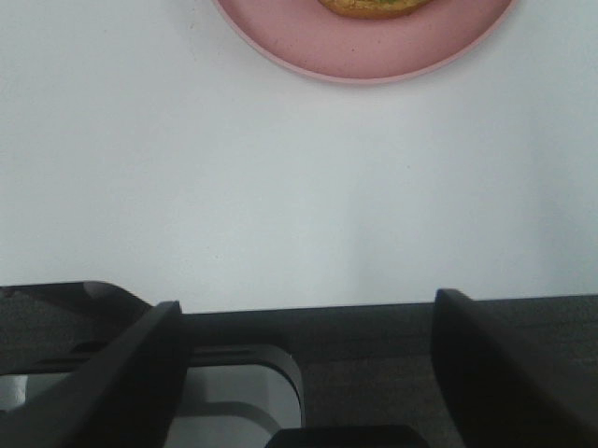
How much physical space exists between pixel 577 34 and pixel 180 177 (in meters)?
0.27

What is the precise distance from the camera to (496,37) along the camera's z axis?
0.30 metres

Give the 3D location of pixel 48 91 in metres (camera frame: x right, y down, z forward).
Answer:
(-0.167, -0.076, 0.314)

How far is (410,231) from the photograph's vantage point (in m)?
0.30

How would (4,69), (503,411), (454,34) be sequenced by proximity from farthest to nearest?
(4,69) > (454,34) > (503,411)

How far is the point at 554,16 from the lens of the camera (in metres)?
0.30

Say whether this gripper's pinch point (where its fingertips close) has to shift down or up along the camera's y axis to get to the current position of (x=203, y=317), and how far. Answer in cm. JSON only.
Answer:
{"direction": "down", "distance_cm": 4.1}

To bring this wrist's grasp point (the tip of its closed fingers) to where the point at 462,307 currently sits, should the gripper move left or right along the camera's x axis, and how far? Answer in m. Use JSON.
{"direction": "right", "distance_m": 0.036}

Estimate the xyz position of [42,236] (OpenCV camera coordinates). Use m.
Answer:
(-0.169, 0.020, 0.310)

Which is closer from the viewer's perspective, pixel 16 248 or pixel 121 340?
pixel 121 340

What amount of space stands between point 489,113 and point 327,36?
11.3cm

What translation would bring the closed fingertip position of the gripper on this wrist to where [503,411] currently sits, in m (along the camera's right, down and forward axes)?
(0.035, 0.005, -0.038)

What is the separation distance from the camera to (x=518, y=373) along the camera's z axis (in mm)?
79

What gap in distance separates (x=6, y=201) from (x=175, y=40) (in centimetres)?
15.5

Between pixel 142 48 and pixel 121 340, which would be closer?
pixel 121 340

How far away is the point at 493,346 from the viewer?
88 millimetres

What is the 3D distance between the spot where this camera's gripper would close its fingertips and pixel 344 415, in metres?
1.16

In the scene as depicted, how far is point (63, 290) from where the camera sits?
30.9 centimetres

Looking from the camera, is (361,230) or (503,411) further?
(361,230)

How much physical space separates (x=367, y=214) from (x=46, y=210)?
211mm

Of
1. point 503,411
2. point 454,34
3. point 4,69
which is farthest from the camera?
point 4,69

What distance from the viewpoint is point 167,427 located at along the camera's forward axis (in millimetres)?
107

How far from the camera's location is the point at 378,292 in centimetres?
29.7

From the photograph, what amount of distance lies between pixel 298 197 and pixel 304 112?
55mm

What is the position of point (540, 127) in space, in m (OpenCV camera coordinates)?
(0.151, -0.050, 0.295)

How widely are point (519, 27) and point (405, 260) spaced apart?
164mm

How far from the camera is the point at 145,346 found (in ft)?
0.31
